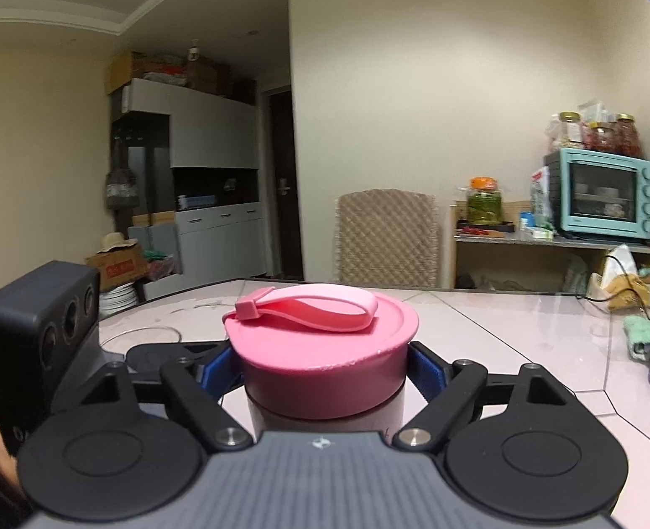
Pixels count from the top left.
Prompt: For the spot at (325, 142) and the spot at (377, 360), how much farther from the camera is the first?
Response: By about 1327 millimeters.

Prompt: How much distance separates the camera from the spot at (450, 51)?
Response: 1085 millimeters.

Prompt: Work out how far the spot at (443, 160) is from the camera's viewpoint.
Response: It's 1224 millimeters away.

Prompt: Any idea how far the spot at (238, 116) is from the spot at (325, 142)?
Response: Just about 1805 millimeters.

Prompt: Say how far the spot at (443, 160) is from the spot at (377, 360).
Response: Looks like 1309 millimeters.

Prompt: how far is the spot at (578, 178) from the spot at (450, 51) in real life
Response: approx 777 millimeters

